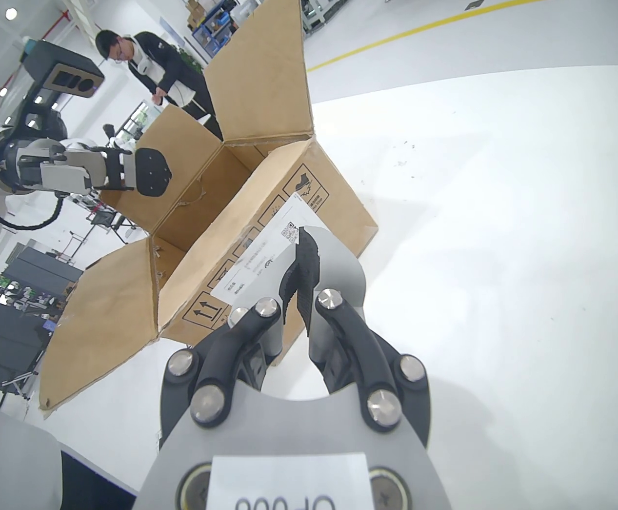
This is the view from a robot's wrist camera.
measured depth of the open cardboard box near (310, 192): 9.3 inches.
distance camera to the point at (370, 277): 11.4 inches.
the point at (51, 245) observed depth: 148.2 inches.
the point at (542, 158) or the point at (225, 62) in front: The point at (542, 158).
the open cardboard box near (310, 192) / the point at (341, 420) distance: 8.2 inches.
range to the point at (216, 196): 16.5 inches.
viewer distance to the point at (341, 420): 2.1 inches.
3D dist the point at (216, 196) to the point at (51, 245): 218.7 inches.
